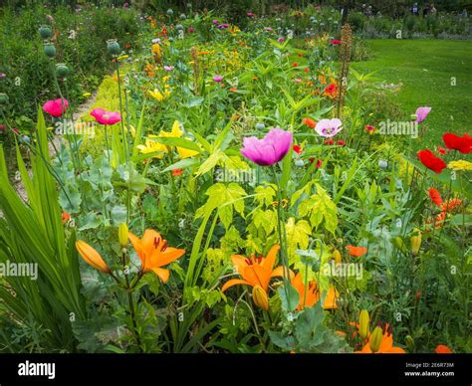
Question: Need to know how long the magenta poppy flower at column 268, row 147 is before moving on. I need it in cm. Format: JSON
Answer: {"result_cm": 10}

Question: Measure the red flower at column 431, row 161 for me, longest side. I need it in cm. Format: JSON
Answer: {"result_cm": 7}

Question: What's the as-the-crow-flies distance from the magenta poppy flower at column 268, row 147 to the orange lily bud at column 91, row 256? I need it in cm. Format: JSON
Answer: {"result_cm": 41}

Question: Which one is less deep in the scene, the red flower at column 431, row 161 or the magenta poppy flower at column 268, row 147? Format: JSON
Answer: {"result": "magenta poppy flower"}

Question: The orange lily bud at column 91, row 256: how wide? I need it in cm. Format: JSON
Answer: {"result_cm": 3}

